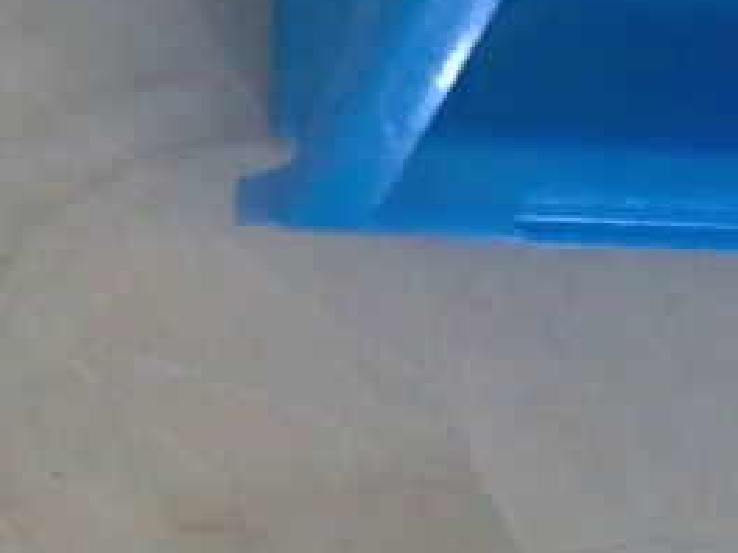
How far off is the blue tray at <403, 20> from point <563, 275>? Close to 12.1 cm.
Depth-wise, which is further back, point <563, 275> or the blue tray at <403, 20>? Point <563, 275> is further.
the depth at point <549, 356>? Close to 24.9 cm.
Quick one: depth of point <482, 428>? About 24.3 cm.
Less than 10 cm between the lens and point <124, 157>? No
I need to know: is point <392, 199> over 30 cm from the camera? No
